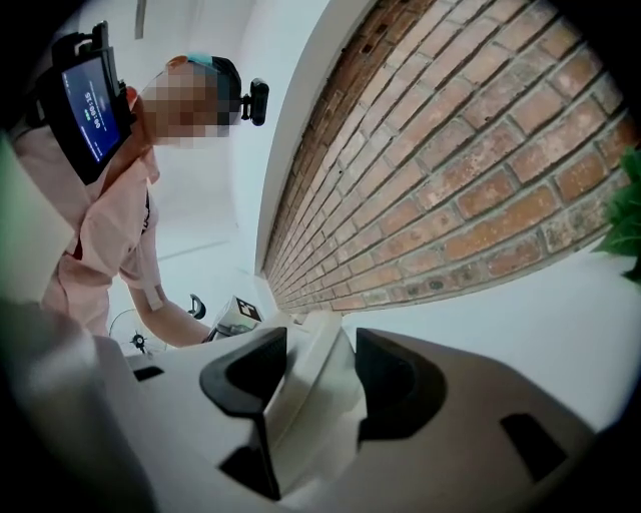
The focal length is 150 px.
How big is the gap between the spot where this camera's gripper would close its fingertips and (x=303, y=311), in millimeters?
1022

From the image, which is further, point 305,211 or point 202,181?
point 202,181

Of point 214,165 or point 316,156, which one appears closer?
point 316,156

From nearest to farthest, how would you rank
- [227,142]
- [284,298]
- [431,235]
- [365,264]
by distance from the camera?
[431,235]
[365,264]
[284,298]
[227,142]

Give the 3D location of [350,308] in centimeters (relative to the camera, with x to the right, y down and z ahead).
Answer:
(12.0, 21.5, 56.9)

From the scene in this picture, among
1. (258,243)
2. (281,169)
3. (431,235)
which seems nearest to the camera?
(431,235)

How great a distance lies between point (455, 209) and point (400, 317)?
0.268 m

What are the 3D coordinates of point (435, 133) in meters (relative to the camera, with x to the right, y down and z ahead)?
(0.216, -0.225, 0.196)

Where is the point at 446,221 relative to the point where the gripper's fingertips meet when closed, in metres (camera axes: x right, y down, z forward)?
(0.248, -0.113, 0.129)

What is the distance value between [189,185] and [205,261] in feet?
4.249

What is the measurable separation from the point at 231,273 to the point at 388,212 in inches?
87.01

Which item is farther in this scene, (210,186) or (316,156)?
(210,186)

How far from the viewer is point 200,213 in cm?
214.2

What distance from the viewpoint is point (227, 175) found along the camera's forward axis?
2.157 meters

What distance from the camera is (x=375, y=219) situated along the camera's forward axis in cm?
38.1

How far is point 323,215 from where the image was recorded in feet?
1.867

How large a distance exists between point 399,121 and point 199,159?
8.482 ft

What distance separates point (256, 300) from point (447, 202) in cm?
217.6

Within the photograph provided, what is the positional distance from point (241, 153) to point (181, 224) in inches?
77.55

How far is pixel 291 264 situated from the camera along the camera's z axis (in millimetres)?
996

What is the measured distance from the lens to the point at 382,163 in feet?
1.028

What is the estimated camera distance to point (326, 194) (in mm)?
521

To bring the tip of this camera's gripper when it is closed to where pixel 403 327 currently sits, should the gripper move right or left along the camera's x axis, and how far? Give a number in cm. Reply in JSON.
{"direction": "right", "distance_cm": 19.1}

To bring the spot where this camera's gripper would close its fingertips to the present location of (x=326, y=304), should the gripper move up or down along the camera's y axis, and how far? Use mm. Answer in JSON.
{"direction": "down", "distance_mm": 200}

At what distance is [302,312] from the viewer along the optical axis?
1.086 meters

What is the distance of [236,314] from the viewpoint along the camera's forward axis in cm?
21.9

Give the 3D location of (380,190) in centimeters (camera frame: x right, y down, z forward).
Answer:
(15.0, -15.6, 34.5)
